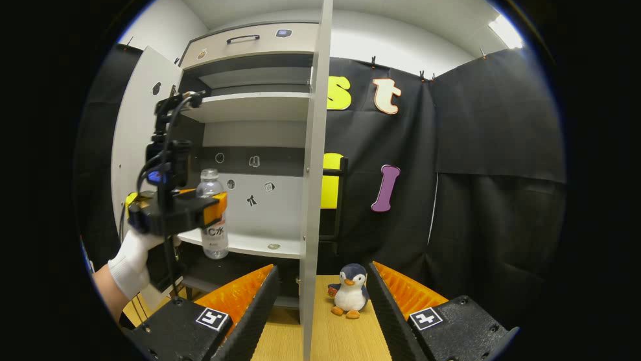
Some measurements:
The toy penguin near (x=348, y=281) sits 53.8 centimetres from the camera.
From the viewpoint of this photo, the spot at pixel (x=378, y=163) is 106.0 centimetres away.
From where the picture was taken, the spot at pixel (x=376, y=126) is about 104.2 centimetres away.
The distance from the spot at pixel (x=433, y=131) to the toy penguin near (x=348, y=281) is 111.0 centimetres.
The distance between the camera and the spot at pixel (x=393, y=184) comes out to 107.9 centimetres.
The distance between the camera and the spot at pixel (x=331, y=185) comes out to 100.1 centimetres.
